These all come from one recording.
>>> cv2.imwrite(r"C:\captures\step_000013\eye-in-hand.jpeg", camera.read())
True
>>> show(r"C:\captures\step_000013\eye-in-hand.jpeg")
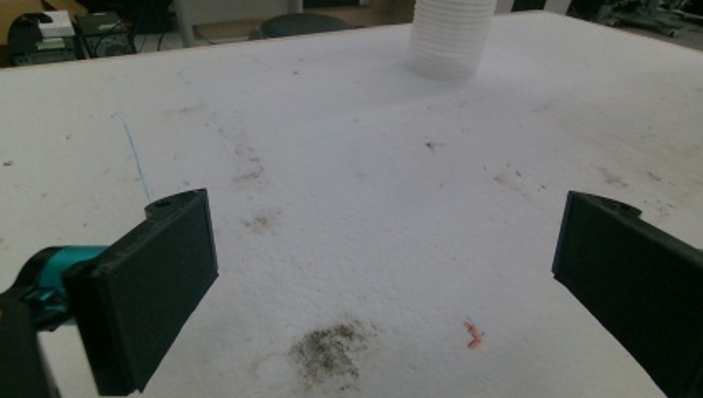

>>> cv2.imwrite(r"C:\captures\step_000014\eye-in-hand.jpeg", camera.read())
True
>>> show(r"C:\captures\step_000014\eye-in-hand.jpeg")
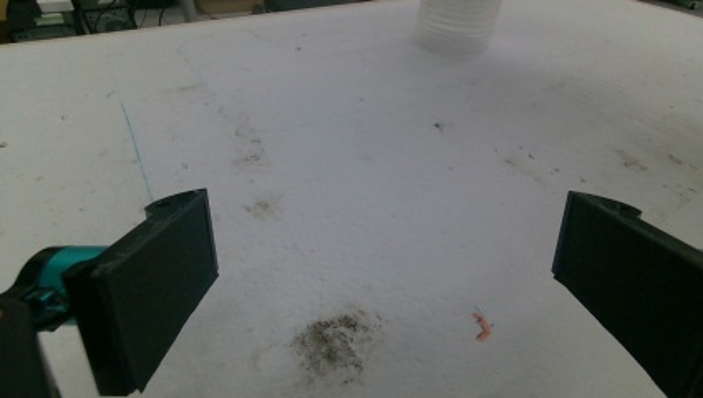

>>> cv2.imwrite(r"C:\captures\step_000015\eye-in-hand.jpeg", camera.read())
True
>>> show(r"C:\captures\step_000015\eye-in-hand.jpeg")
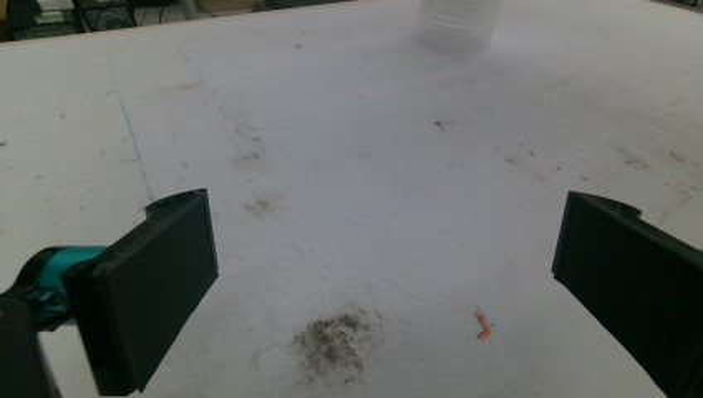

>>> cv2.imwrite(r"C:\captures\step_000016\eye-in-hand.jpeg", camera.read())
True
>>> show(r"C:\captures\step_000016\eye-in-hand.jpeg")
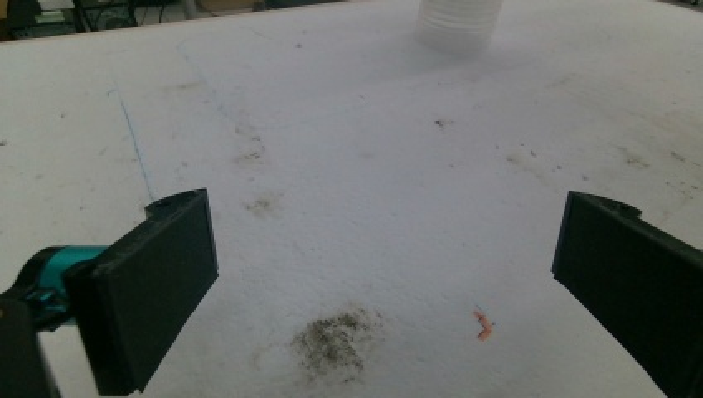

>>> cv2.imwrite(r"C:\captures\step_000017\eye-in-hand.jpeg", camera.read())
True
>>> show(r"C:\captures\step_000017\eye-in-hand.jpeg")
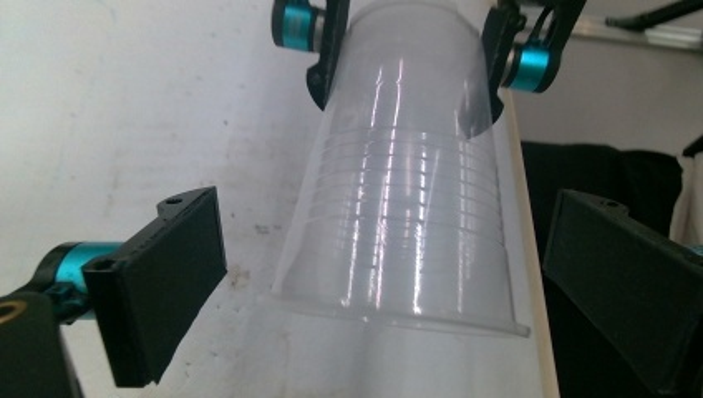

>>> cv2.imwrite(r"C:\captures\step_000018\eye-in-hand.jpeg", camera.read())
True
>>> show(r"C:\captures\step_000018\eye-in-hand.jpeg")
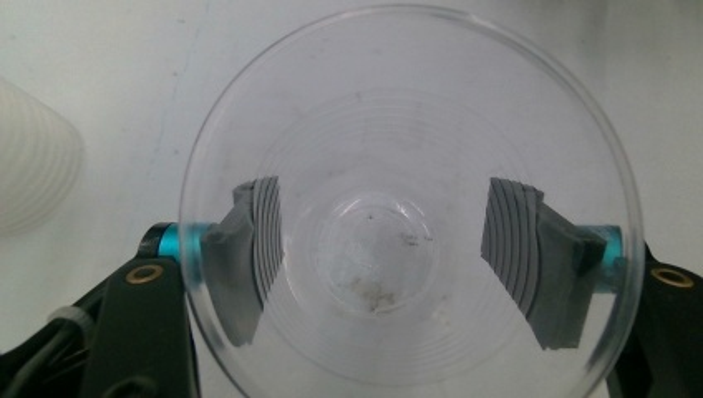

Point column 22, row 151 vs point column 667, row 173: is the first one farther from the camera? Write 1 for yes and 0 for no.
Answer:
0
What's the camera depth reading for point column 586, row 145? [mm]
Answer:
187 millimetres
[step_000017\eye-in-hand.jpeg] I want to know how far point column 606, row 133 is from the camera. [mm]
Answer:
1025 millimetres
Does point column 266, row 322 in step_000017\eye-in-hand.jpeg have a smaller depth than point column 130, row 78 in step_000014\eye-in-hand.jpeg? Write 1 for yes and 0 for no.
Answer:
1
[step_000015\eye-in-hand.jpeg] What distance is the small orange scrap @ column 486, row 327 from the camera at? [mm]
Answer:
132 millimetres
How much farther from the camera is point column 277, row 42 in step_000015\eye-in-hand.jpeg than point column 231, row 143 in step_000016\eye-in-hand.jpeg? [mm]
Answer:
112 millimetres
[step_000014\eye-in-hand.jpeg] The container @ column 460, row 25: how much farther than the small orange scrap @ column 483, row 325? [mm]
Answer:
170 millimetres
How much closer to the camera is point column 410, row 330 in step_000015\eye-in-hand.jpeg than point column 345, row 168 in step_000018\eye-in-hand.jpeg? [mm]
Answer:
54 millimetres
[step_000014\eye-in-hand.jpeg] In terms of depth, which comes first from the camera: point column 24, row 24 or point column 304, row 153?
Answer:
point column 304, row 153
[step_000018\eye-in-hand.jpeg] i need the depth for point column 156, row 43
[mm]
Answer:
211 millimetres
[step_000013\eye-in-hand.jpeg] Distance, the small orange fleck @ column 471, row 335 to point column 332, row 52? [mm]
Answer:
324 millimetres
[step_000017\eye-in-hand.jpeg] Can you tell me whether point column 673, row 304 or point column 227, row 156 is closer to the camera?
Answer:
point column 673, row 304
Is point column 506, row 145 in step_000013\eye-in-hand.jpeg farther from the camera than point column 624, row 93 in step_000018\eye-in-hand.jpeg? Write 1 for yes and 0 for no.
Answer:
1
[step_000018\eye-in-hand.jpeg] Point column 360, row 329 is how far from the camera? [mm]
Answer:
161 millimetres
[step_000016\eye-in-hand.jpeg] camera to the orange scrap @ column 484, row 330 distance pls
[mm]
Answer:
131 millimetres
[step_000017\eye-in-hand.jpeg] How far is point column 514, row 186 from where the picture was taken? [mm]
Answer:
249 millimetres
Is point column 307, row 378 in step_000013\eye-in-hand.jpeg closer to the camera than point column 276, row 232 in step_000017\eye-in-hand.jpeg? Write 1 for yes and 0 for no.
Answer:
1
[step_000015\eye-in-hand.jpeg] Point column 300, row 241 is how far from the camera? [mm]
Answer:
157 millimetres
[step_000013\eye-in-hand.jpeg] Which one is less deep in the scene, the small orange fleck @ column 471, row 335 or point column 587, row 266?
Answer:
point column 587, row 266
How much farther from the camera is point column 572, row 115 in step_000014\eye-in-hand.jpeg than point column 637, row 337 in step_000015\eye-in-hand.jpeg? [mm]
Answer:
184 millimetres
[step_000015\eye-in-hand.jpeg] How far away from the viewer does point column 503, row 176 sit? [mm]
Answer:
197 millimetres
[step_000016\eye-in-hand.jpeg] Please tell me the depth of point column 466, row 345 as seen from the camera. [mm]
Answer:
127 millimetres
